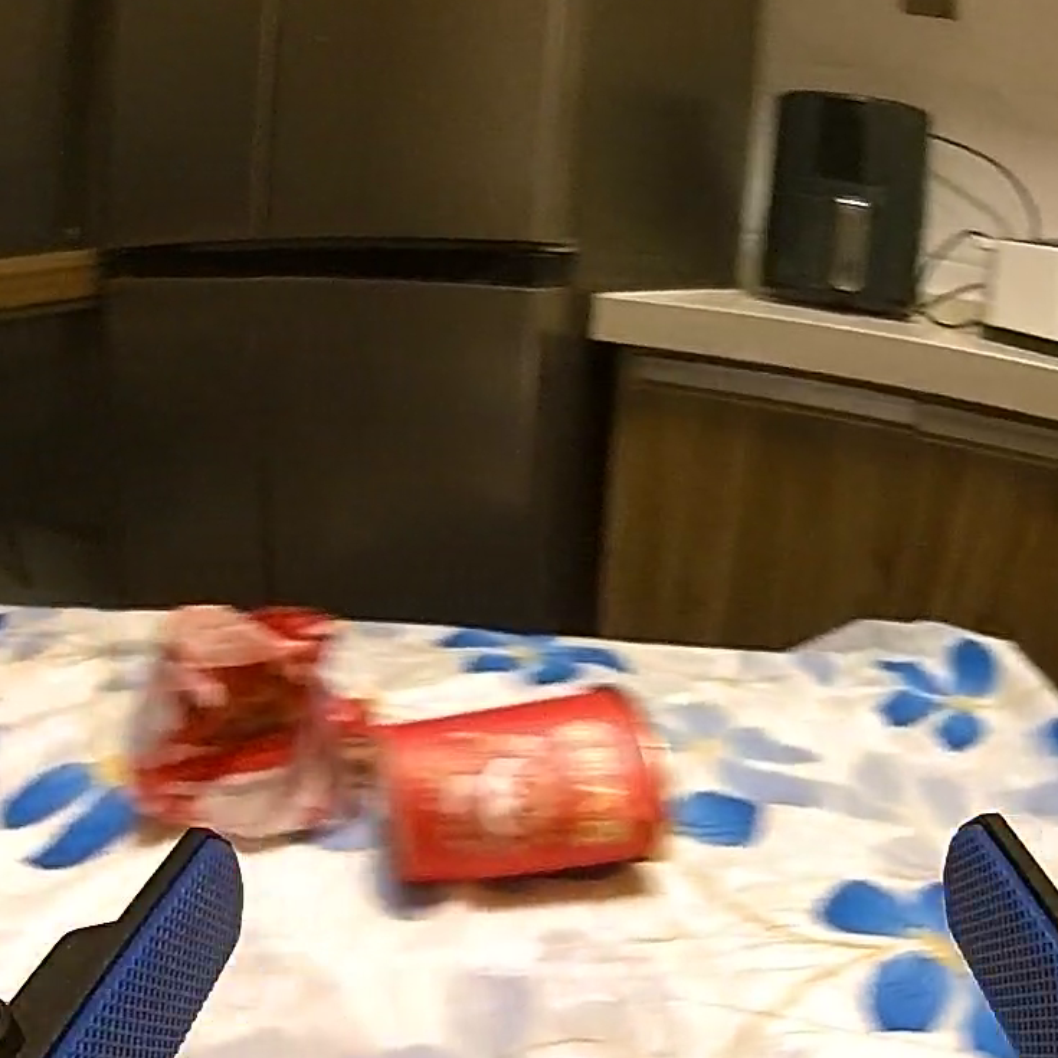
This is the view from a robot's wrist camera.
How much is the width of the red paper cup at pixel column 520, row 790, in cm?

5.5

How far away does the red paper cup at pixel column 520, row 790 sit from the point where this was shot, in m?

0.261

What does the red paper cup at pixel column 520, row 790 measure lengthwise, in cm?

8.7

